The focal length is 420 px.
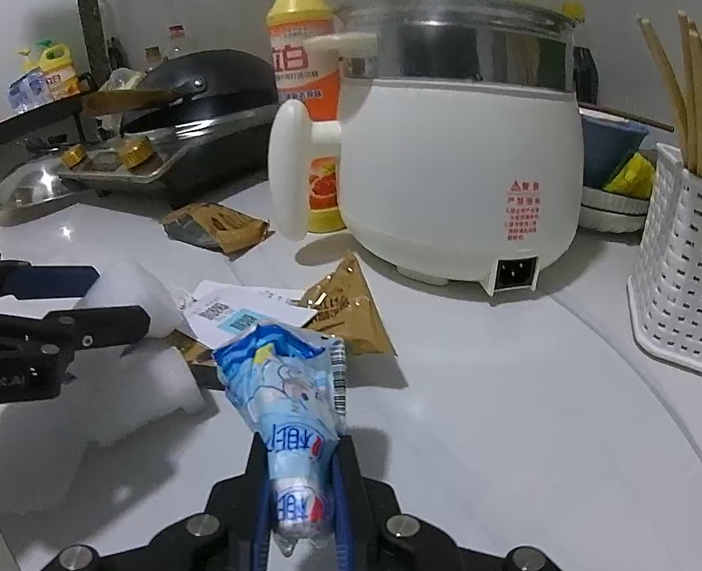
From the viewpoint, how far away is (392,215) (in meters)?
0.254

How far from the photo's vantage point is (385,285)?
11.35 inches

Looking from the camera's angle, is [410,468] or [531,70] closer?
[410,468]

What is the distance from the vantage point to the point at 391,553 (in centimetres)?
6.8

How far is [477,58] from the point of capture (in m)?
0.196

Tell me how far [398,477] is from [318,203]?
0.243m

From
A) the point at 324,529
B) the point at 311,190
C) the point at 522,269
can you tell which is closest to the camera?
the point at 324,529

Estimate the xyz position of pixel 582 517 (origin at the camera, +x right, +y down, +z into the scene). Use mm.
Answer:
(100, 91, 134)

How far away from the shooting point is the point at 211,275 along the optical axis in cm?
31.4

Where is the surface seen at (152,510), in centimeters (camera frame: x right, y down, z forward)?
(-8.3, 9.5, 14.4)

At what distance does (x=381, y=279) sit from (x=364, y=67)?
14.5cm

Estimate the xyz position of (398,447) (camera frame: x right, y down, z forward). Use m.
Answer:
(0.022, 0.071, 0.174)

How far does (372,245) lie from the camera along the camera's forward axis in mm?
284

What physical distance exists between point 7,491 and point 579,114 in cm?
40.5

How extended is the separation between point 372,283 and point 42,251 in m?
0.418

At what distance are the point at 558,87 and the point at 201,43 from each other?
86.6 cm

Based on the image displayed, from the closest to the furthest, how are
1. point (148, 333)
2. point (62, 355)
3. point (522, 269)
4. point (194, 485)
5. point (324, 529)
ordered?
1. point (324, 529)
2. point (62, 355)
3. point (194, 485)
4. point (148, 333)
5. point (522, 269)

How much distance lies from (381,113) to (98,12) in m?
1.168

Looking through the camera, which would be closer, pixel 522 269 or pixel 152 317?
pixel 152 317

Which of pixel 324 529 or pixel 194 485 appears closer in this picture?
pixel 324 529

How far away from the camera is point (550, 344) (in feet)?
0.746

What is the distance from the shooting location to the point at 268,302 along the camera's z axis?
0.232 m

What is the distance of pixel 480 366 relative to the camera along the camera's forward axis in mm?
215
